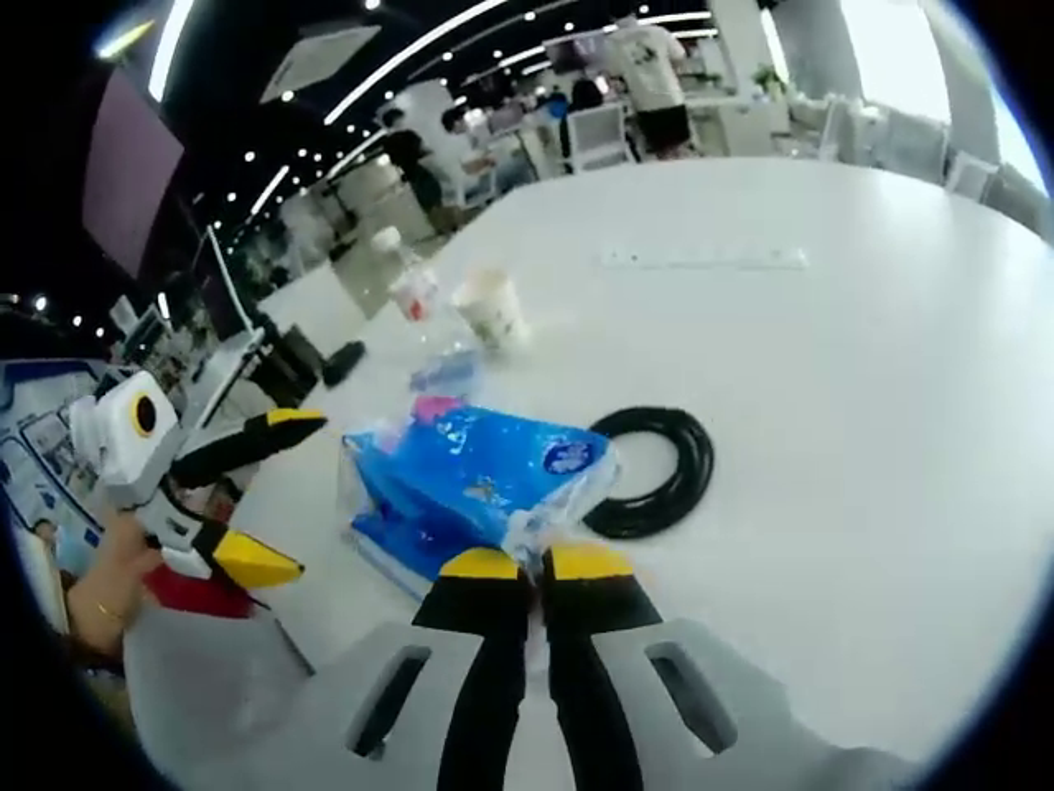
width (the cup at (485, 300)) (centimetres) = 5.6
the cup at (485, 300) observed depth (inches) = 13.1
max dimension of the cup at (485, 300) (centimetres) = 10.2
